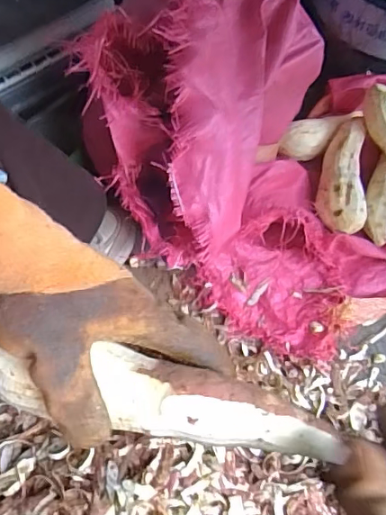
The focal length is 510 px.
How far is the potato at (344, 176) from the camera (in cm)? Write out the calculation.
Endpoints: (348, 120), (350, 234)
Physical size ~ 19.3 cm
Apparent size = sqrt((350 - 348)**2 + (234 - 120)**2) = 114 px
Depth = focal length * physical size / apparent size = 510 * 19.3 / 114 = 86.3 cm
